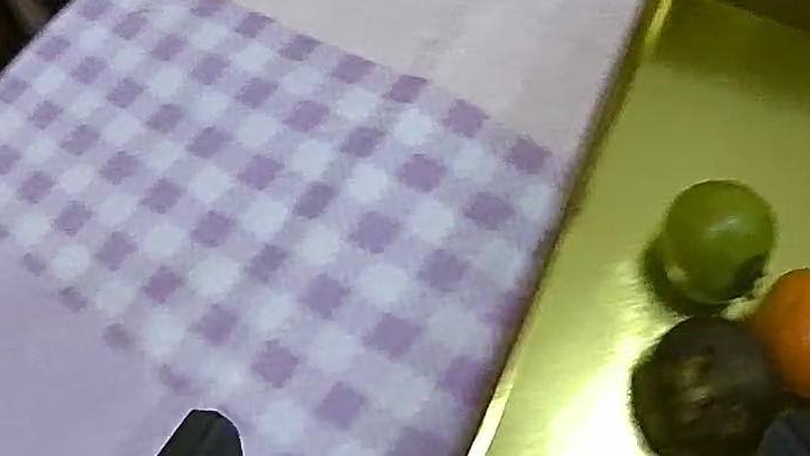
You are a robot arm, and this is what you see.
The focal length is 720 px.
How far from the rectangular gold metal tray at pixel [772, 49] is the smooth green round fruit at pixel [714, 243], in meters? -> The direct distance between the smooth green round fruit at pixel [714, 243] and the rectangular gold metal tray at pixel [772, 49] works out to 0.121 meters.
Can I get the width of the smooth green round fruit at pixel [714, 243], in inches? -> The physical width of the smooth green round fruit at pixel [714, 243] comes out to 1.3 inches.
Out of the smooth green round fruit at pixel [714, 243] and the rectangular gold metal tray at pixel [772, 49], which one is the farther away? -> From the camera's viewpoint, the farther of the smooth green round fruit at pixel [714, 243] and the rectangular gold metal tray at pixel [772, 49] is the rectangular gold metal tray.
